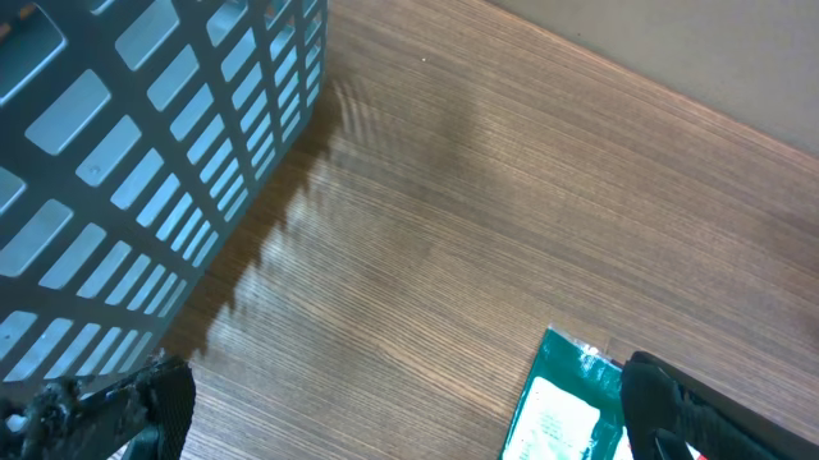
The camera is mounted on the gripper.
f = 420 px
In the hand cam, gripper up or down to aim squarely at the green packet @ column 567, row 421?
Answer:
Down.
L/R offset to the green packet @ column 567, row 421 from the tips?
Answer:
Right by 0.114 m.
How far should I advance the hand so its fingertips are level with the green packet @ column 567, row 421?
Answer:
Approximately 0.139 m.
